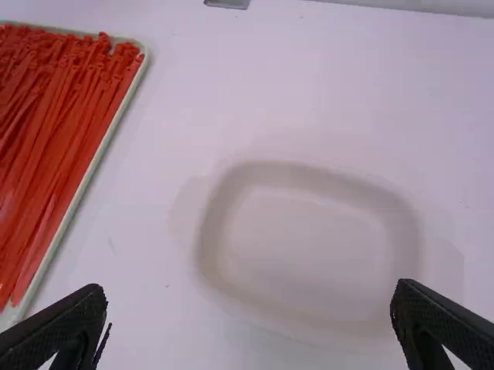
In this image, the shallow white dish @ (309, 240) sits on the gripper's right.
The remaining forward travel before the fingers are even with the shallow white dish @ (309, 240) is 166 millimeters.
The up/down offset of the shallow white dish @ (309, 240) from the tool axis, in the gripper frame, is 96 millimeters down.
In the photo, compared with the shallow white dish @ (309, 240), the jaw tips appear lower.
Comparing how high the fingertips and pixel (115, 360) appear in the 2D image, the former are higher.
